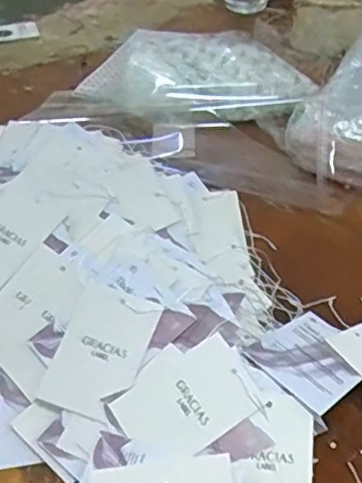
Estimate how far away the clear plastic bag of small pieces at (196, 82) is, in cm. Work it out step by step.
Endpoints: (49, 96), (303, 101)
Physical size ≈ 33.5 cm
Size in the image = √((303 − 49)² + (101 − 96)²) = 254 px
Focal length ≈ 600 px
Depth = focal length × physical size ÷ size in the image = 600 × 33.5 ÷ 254 = 79.1 cm
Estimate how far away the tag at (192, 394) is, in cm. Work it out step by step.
Endpoints: (127, 437), (240, 358)
Physical size ≈ 9.4 cm
Size in the image = √((240 − 127)² + (437 − 358)²) = 138 px
Depth = focal length × physical size ÷ size in the image = 600 × 9.4 ÷ 138 = 40.9 cm
